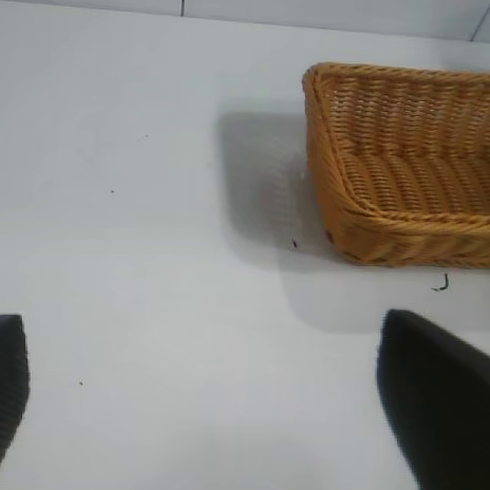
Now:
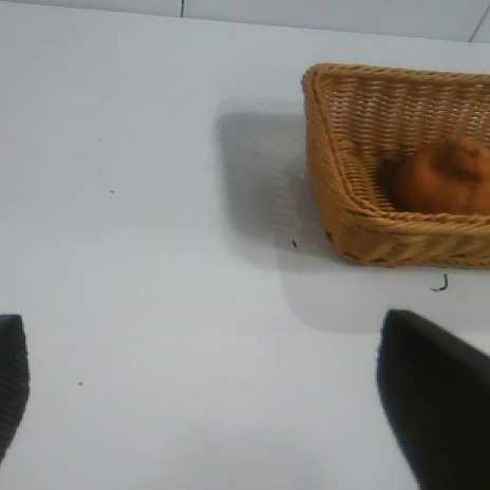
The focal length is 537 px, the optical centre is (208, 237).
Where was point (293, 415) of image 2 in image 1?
[293, 415]
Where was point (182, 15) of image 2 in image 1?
[182, 14]
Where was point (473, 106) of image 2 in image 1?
[474, 105]
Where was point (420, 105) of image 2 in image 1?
[421, 104]
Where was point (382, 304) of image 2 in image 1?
[383, 304]
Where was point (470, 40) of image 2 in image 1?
[471, 40]
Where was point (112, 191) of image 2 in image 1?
[112, 191]
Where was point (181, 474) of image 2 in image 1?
[180, 475]
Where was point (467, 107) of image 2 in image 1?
[468, 106]
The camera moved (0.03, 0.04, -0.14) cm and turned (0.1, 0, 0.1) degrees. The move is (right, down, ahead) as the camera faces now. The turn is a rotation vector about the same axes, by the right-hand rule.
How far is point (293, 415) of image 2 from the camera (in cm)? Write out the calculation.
In image 1: (293, 415)
Lens distortion: small
Corrected for the turn = (293, 415) rotated by (-0.1, 0, -0.1) degrees = (293, 416)
Disparity in y = 416 - 415 = 1 px, too small to triangulate
Depth ≈ 38.7 cm
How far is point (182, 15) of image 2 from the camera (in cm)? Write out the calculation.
In image 1: (182, 14)
Lens distortion: small
Corrected for the turn = (182, 14) rotated by (-0.1, 0, -0.1) degrees = (182, 15)
Disparity in x = 182 - 182 = 0 px, too small to triangulate
Depth ≈ 69.1 cm
